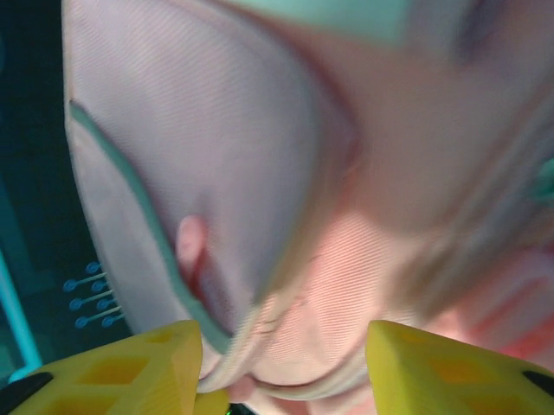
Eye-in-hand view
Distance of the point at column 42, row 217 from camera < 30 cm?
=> no
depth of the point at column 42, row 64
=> 48.4 cm
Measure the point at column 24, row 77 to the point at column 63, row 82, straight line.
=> 4.7 cm
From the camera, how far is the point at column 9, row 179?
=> 48.6 cm
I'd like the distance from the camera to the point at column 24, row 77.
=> 47.4 cm
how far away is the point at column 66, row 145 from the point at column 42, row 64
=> 11.7 cm
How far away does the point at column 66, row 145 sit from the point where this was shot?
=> 52.1 cm
